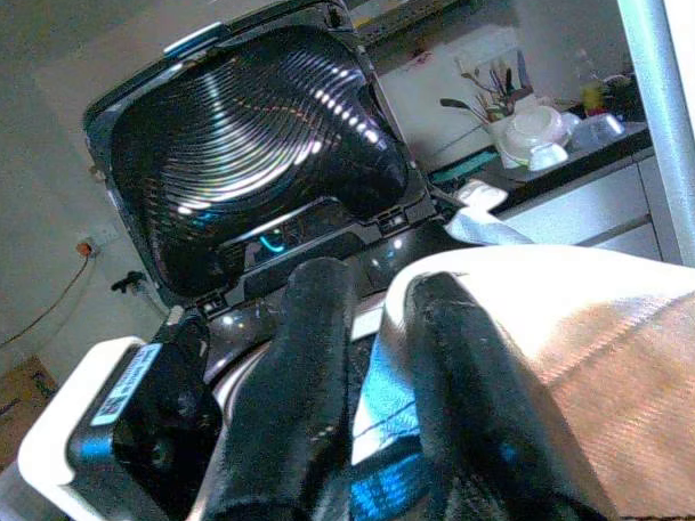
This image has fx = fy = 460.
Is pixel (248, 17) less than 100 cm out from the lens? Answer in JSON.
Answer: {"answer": true}
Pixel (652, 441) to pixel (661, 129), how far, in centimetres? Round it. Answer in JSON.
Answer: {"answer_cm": 23}
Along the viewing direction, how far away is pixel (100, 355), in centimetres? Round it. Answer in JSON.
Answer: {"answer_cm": 13}
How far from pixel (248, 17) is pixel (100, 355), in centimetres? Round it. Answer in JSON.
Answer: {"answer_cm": 63}
